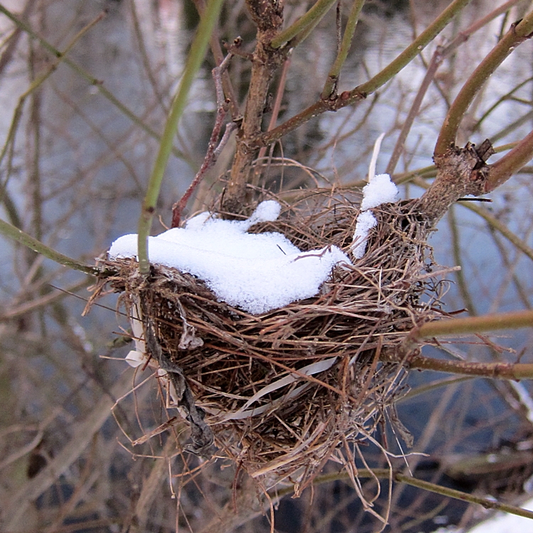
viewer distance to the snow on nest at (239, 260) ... 229 millimeters
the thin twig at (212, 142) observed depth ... 227 millimeters
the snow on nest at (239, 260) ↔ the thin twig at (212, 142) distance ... 41 millimeters
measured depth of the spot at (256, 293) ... 219 millimeters
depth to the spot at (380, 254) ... 239 millimeters
